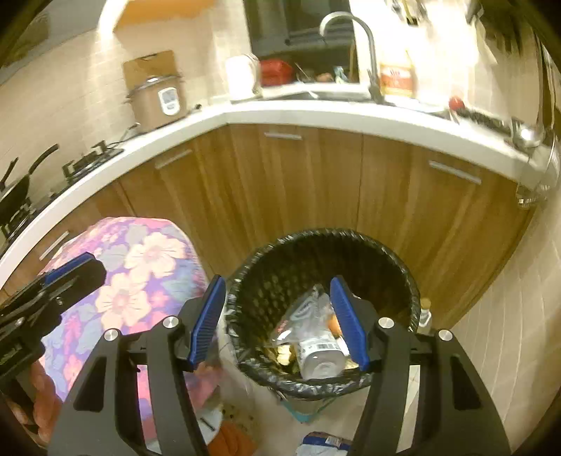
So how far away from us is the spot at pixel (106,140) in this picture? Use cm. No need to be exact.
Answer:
Roughly 79 centimeters
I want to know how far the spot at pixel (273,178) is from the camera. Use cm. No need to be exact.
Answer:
Roughly 77 centimeters
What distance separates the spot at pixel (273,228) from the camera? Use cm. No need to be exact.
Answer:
Roughly 96 centimeters
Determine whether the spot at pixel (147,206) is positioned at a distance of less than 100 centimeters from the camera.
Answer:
Yes
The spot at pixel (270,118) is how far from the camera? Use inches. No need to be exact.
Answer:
Roughly 24 inches
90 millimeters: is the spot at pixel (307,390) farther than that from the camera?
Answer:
Yes
